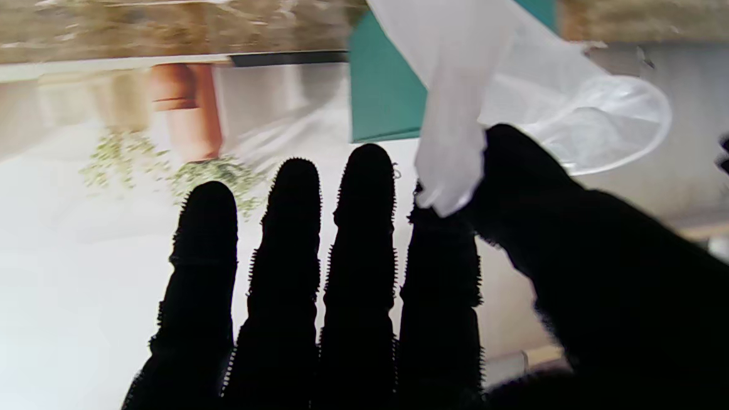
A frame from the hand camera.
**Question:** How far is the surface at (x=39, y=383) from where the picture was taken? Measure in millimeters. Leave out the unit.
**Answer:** 550

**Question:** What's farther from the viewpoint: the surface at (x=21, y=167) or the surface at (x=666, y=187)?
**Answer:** surface at (x=666, y=187)

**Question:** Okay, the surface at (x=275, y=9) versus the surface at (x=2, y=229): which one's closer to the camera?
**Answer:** surface at (x=275, y=9)

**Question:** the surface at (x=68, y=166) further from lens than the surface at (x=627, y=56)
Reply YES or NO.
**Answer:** NO.

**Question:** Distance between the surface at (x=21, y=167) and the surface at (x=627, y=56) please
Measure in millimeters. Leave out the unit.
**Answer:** 1169

